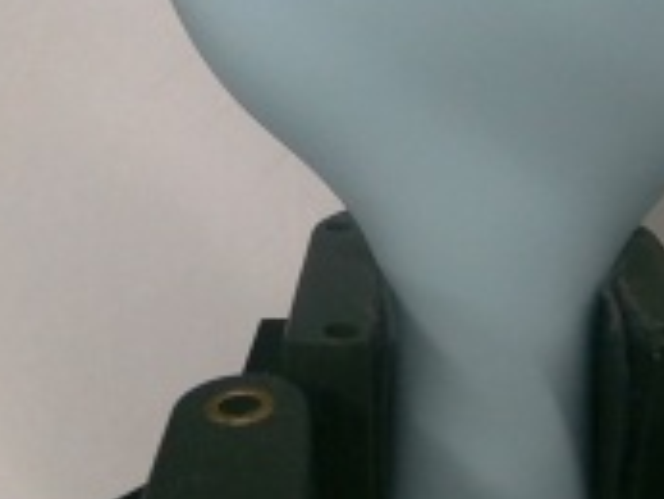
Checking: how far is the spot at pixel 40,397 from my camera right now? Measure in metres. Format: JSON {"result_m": 0.246}
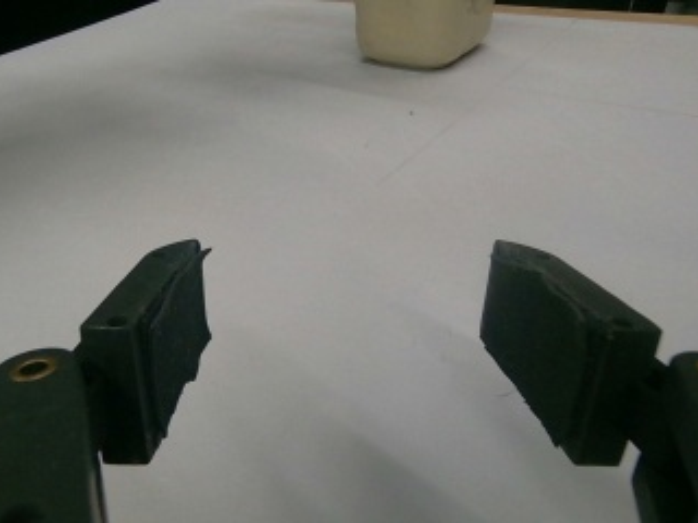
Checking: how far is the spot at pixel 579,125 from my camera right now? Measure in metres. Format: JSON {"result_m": 0.261}
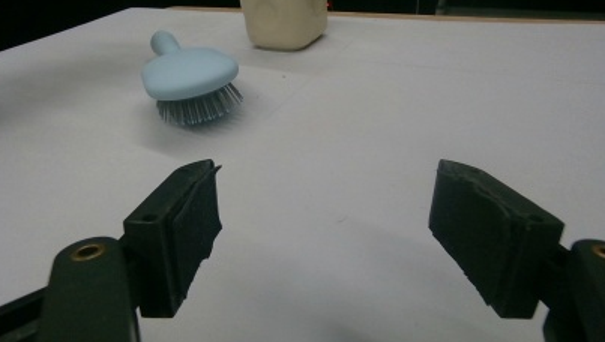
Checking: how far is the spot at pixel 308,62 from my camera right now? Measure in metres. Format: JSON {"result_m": 0.341}
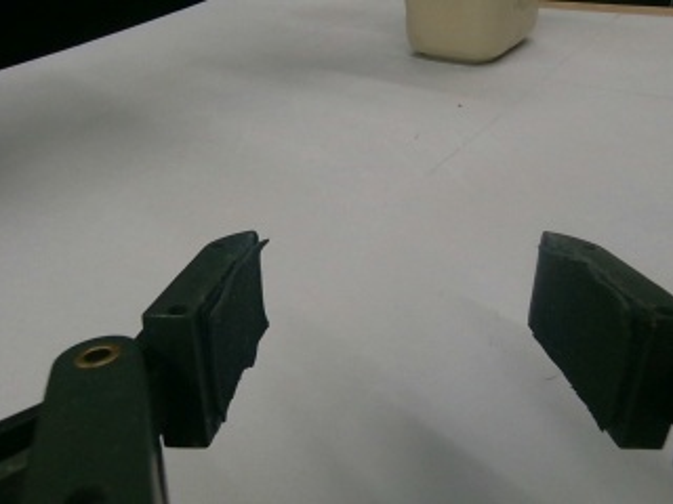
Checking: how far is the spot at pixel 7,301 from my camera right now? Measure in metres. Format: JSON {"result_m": 0.201}
